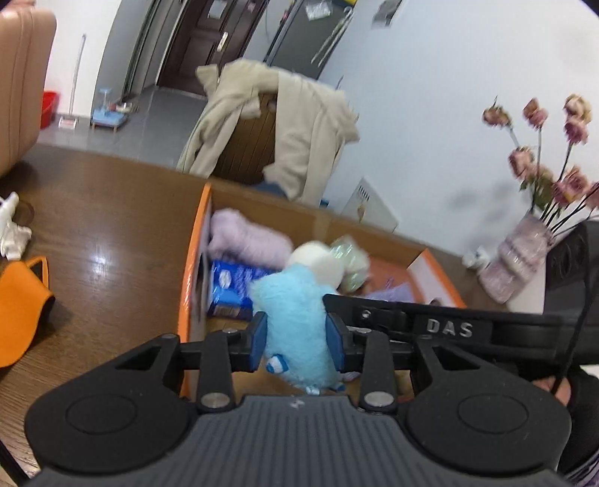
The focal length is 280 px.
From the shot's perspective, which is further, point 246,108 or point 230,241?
point 246,108

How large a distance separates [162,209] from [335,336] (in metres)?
0.298

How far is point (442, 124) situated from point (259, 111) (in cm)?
75.0

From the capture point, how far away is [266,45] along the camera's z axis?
3.329m

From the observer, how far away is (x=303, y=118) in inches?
34.44

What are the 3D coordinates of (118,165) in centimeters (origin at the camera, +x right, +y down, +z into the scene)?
(-27.6, -13.0, 35.1)

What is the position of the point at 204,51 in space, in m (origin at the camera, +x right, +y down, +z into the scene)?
(-1.412, -2.980, 3.253)

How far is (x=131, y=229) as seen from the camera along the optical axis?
27.4cm

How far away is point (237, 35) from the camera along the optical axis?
3.193 meters

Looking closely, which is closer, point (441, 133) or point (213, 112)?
point (213, 112)

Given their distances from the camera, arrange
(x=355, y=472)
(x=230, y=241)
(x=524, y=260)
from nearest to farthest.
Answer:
(x=355, y=472)
(x=230, y=241)
(x=524, y=260)

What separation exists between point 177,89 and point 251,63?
3756 mm

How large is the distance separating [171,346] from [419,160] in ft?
4.017

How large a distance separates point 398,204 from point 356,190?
0.354 meters

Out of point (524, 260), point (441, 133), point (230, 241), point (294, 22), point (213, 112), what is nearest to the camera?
point (230, 241)

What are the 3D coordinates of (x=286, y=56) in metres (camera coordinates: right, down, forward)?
(-0.116, -1.871, 2.237)

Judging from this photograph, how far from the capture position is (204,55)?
3291mm

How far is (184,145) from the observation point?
2213 millimetres

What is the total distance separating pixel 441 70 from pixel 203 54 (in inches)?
148.01

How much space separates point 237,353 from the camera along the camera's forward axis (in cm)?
9.4

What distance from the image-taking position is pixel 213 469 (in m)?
0.037

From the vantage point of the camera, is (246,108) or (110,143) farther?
(110,143)

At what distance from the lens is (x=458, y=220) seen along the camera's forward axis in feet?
2.847
